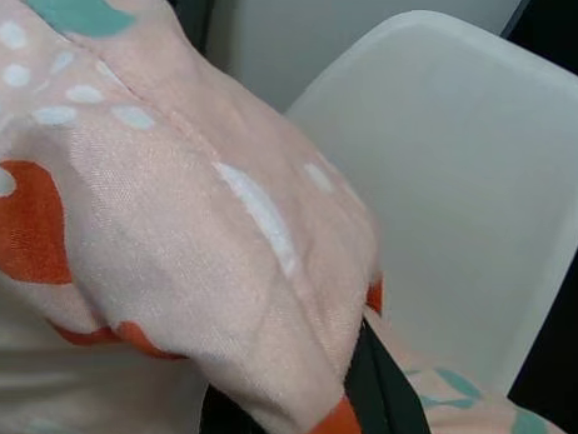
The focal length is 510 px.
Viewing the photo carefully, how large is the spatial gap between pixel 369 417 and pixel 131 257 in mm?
37

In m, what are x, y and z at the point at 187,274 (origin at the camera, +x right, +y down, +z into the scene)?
(-0.013, 0.007, 0.062)

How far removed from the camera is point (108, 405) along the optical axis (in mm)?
112

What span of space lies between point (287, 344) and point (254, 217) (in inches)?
0.73

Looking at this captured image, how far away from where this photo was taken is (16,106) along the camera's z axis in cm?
7.9

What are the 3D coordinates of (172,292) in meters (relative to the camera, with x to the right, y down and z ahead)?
(-0.015, 0.009, 0.062)

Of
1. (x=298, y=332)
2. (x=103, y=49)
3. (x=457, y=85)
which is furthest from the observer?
(x=457, y=85)

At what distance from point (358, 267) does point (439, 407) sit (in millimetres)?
62

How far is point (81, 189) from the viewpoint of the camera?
67mm

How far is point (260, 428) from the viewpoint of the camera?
0.203 feet

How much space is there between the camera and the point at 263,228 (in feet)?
0.228

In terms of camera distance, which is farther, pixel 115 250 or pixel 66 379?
pixel 66 379

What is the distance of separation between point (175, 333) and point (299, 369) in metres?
0.016

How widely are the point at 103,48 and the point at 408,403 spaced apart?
77mm

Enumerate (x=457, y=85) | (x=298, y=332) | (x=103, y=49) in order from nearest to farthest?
(x=298, y=332), (x=103, y=49), (x=457, y=85)

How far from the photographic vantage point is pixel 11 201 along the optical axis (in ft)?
0.234

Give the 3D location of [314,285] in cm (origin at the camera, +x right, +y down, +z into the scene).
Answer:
(0.3, 1.0, 7.1)

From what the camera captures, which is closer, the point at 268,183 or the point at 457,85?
the point at 268,183

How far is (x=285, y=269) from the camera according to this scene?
6.7 cm

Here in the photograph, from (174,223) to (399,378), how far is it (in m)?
0.039

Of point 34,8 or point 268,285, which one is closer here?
point 268,285

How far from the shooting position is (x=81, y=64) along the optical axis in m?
0.085

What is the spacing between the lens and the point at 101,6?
9.8cm
